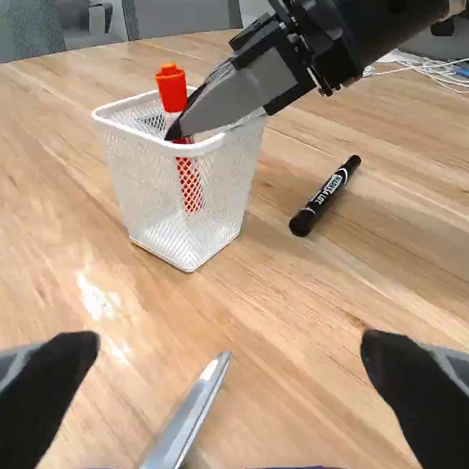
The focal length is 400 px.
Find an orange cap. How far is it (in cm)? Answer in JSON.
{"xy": [172, 77], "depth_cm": 23.5}
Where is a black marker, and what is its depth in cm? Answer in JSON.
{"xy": [303, 221], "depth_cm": 34.1}
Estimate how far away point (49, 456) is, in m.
0.187
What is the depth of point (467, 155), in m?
0.514
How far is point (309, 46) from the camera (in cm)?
20.6
